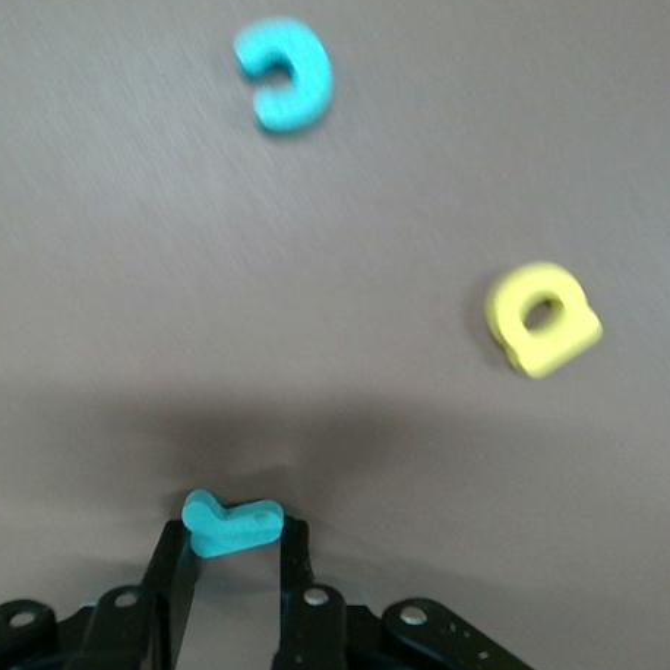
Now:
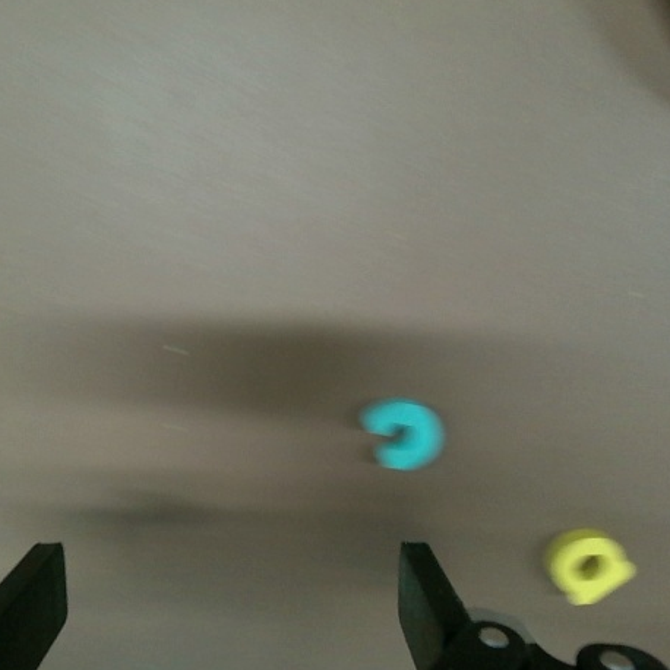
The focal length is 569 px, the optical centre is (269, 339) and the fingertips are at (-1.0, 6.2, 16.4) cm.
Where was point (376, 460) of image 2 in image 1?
[256, 116]
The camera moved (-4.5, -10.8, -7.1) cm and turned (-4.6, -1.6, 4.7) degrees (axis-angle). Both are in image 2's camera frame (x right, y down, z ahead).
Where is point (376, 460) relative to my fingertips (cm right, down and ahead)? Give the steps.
Match in image 1: (256, 116)
Lens distortion: small
With the camera's turn undone = (256, 116) rotated by (4.6, 1.6, -4.7) degrees = (251, 63)
Disparity in y = 63 - 460 = -397 px
Pixels from centre = 63 - 339 = -276 px
Depth = (focal length * move down - pixels from centre * move ahead) / disparity = (569 * (-10.8) - (-276) * (-7.1)) / (-397) = (-6145.2 - 1959.6) / (-397) = -8104.8 / (-397) = 20.4 cm
Right of the camera = (x - centre x) * depth / focal length = (376 - 269) * 20.4 / 569 = 3.8 cm
Down from the camera = (y - centre y) * depth / focal length = (460 - 339) * 20.4 / 569 = 4.3 cm
Offset = (right, down, depth) - fingertips = (3.8, 4.3, 20.4) - (-1.0, 6.2, 16.4) = (4.8, -1.9, 4.0) cm
Between the fingers? no
